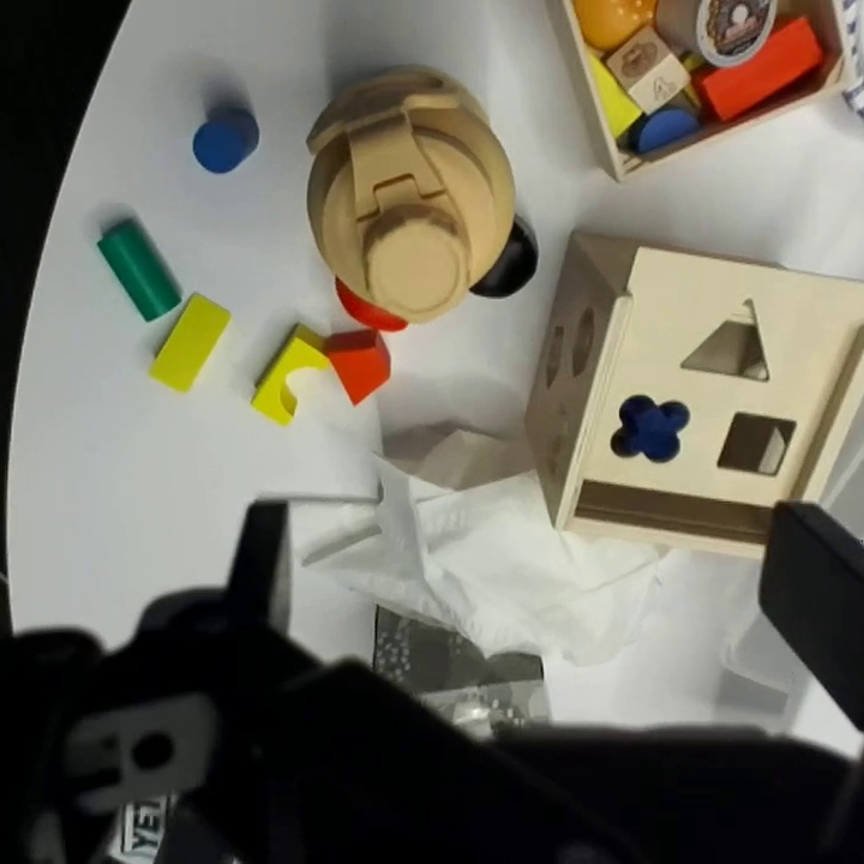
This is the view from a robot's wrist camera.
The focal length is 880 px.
Of the wooden shape-sorter box and the bottle, the shallower in depth is the bottle.
For the bottle, the width is 87 mm.
